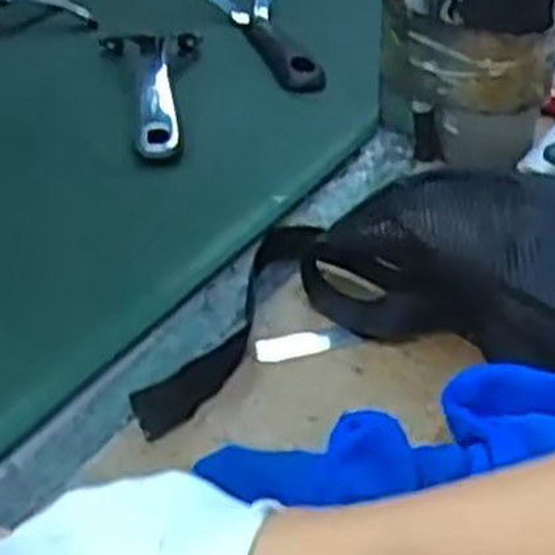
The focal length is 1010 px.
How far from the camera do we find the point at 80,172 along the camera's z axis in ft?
2.485

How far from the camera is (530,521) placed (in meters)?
0.311

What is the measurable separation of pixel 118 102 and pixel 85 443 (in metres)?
0.398

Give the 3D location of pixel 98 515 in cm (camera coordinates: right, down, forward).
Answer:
(-6.1, 8.1, 35.3)

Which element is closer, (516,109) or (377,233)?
(377,233)

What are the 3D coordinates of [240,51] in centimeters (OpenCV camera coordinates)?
(-3.3, -20.3, 91.7)

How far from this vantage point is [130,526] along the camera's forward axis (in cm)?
34.5

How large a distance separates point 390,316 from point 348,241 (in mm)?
50

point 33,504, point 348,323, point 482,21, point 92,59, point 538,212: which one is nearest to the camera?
point 33,504

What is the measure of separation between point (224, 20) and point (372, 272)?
1.456 feet

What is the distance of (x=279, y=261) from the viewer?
619mm

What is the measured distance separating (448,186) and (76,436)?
0.772 ft

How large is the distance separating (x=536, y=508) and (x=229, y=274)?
13.01 inches

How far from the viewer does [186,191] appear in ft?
2.421

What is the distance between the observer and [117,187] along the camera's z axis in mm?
742

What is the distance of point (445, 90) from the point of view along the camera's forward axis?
0.691 meters

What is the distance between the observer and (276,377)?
0.545 metres

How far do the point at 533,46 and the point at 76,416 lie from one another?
0.377 meters

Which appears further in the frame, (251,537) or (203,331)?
(203,331)

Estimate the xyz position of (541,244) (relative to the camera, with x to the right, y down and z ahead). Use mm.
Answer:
(131, -17, 492)

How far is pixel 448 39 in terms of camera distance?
0.668 m

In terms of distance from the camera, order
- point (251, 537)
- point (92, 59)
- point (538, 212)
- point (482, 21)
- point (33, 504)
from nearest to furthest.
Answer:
point (251, 537)
point (33, 504)
point (538, 212)
point (482, 21)
point (92, 59)

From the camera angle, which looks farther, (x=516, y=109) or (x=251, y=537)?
(x=516, y=109)
